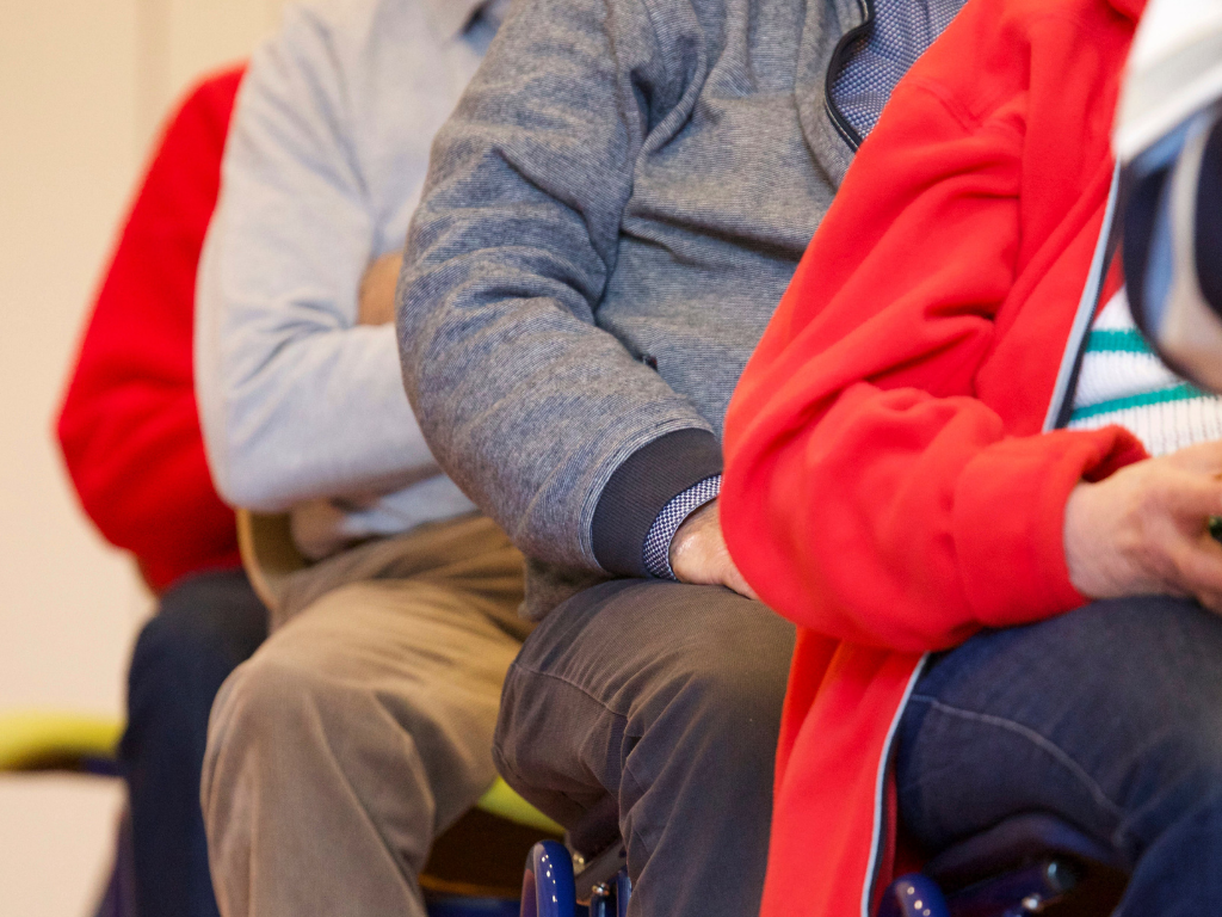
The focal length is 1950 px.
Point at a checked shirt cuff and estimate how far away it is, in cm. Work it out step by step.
Location: (673, 523)
Edge pixels: (646, 568), (711, 474)
Apparent span = sqrt((711 - 646)^2 + (568 - 474)^2) = 114 px
Physical span: about 7.5 cm
Distance = focal length * physical span / apparent span = 1950 * 7.5 / 114 = 128.3 cm
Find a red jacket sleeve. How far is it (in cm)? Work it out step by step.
Location: (903, 404)
Edge pixels: (883, 644), (967, 12)
Apparent span = sqrt((967 - 883)^2 + (644 - 12)^2) = 638 px
Physical span: about 33.4 cm
Distance = focal length * physical span / apparent span = 1950 * 33.4 / 638 = 102.1 cm
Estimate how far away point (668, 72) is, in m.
1.428
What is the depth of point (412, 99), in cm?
189.3
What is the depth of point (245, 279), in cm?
180.9
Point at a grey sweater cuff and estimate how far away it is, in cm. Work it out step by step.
Location: (648, 496)
Edge pixels: (597, 559), (699, 429)
Apparent span = sqrt((699 - 597)^2 + (559 - 429)^2) = 165 px
Physical span: about 10.8 cm
Distance = focal length * physical span / apparent span = 1950 * 10.8 / 165 = 127.6 cm
